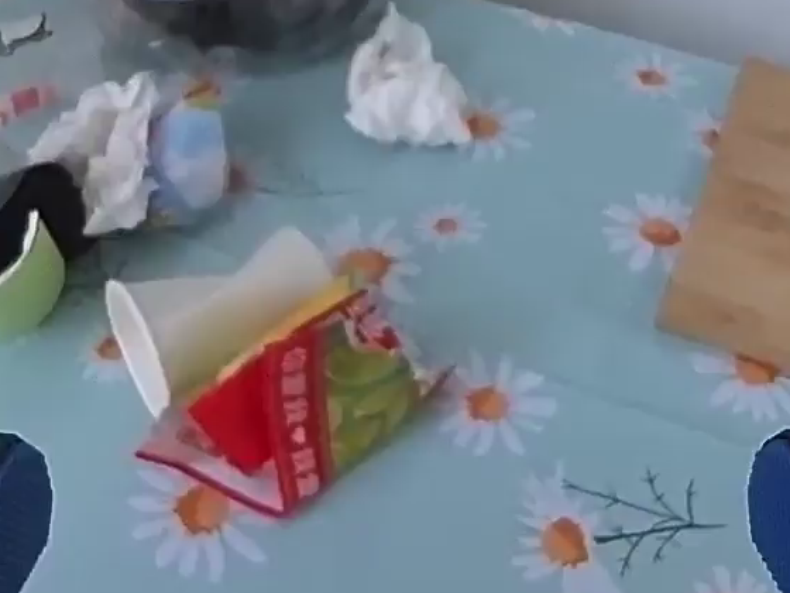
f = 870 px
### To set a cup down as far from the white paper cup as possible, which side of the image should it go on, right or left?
right

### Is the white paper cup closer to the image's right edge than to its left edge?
no

